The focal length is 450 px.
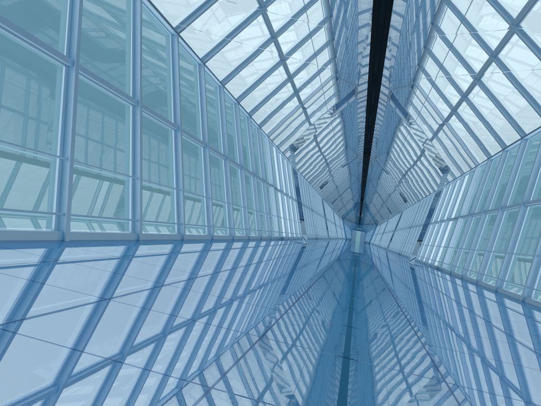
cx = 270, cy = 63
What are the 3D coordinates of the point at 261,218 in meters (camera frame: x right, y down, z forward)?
(-0.59, 10.57, 30.50)

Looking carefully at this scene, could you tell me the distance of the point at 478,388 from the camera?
2353mm

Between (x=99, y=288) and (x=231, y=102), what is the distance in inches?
1260

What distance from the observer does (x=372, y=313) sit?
13.7 feet

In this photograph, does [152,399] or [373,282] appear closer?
[152,399]

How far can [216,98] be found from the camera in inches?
1369

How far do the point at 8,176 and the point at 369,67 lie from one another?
41506 mm

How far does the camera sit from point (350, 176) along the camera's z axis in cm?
2453

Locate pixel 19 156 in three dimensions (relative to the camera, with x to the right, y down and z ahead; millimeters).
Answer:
(-22627, 8361, 40374)

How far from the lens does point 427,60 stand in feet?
25.4

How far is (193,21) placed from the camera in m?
9.51

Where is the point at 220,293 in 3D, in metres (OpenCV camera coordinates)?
(-0.42, 1.92, 3.74)

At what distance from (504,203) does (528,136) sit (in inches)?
86.3

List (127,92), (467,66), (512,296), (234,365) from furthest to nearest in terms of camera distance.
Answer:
1. (127,92)
2. (512,296)
3. (467,66)
4. (234,365)

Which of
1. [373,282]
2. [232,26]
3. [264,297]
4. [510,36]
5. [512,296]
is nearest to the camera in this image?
[264,297]

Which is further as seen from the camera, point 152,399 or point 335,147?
point 335,147

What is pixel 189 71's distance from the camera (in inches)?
1478

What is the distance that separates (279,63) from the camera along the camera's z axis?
9.98m

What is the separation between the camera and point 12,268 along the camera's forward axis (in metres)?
3.23

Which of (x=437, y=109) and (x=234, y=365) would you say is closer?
(x=234, y=365)

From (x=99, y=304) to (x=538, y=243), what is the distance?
10.00 metres

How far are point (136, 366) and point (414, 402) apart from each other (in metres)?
1.21

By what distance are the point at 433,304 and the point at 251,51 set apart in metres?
5.91
